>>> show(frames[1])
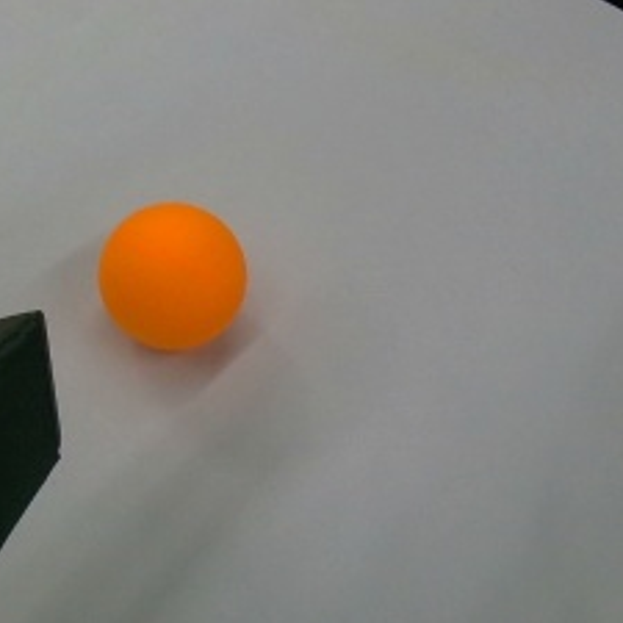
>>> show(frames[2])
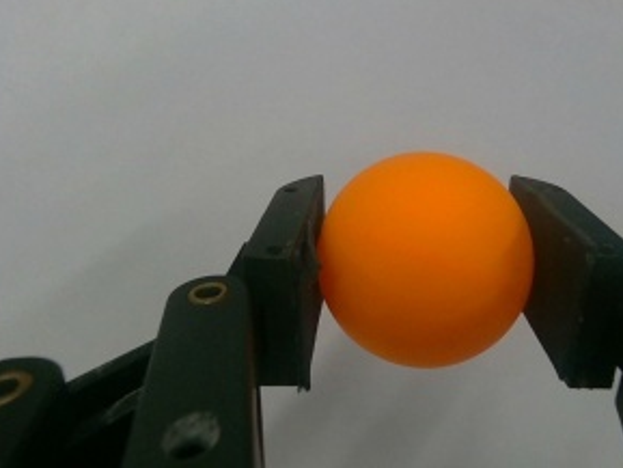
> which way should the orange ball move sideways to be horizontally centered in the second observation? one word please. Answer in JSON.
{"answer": "left"}
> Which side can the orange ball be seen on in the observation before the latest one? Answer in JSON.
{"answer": "left"}
